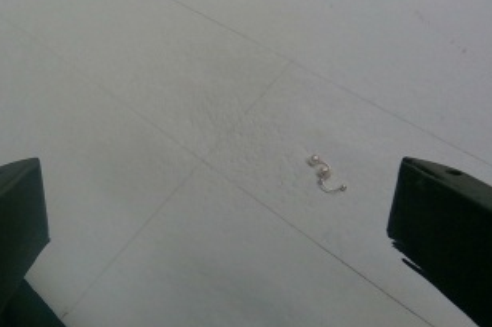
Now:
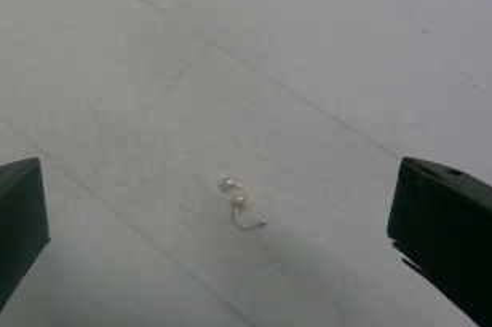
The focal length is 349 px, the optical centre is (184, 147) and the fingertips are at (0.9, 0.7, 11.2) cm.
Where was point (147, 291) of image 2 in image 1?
[258, 235]
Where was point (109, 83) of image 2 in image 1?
[217, 91]
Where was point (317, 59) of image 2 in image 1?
[376, 73]
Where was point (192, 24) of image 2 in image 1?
[276, 50]
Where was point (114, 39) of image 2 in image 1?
[218, 60]
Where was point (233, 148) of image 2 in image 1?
[315, 135]
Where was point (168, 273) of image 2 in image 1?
[272, 223]
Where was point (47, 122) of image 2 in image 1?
[173, 118]
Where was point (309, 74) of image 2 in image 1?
[370, 83]
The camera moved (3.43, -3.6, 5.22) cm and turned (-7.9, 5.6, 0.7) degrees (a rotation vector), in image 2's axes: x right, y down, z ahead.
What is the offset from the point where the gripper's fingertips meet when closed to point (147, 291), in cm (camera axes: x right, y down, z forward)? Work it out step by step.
In image 1: (258, 235)
Lens distortion: small
Corrected for the turn = (258, 235) rotated by (7.9, -5.6, -0.7) degrees = (222, 184)
Disparity in y = 184 - 291 = -107 px
Pixels from centre = 184 - 147 = 37 px
Depth = (focal length · move down - pixels from centre · move ahead) / disparity = (349 · (-3.6) - 37 · 5.22) / (-107) = (-1256.4 - 193.14) / (-107) = -1449.54 / (-107) = 13.5 cm
Right of the camera = (x - centre x) · depth / focal length = (147 - 184) · 13.5 / 349 = -1.4 cm
Down from the camera = (y - centre y) · depth / focal length = (291 - 147) · 13.5 / 349 = 5.6 cm
From the fingertips = (right, down, depth) - fingertips = (-1.4, 5.6, 13.5) - (0.9, 0.7, 11.2) = (-2.3, 4.9, 2.3) cm
Is that point where the fingertips would close? no
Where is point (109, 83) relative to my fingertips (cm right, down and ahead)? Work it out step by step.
In image 1: (217, 91)
Lens distortion: small
Corrected for the turn = (217, 91) rotated by (7.9, -5.6, -0.7) degrees = (182, 40)
Disparity in x = 182 - 109 = 73 px
Pixels from centre = 182 - 184 = -2 px
Depth = (focal length · move right - pixels from centre · move ahead) / disparity = (349 · 3.43 - (-2) · 5.22) / 73 = (1197.07 - (-10.44)) / 73 = 1207.51 / 73 = 16.5 cm
Right of the camera = (x - centre x) · depth / focal length = (109 - 184) · 16.5 / 349 = -3.5 cm
Down from the camera = (y - centre y) · depth / focal length = (83 - 147) · 16.5 / 349 = -3.0 cm
From the fingertips = (right, down, depth) - fingertips = (-3.5, -3.0, 16.5) - (0.9, 0.7, 11.2) = (-4.4, -3.7, 5.3) cm
Is that point where the fingertips would close? no
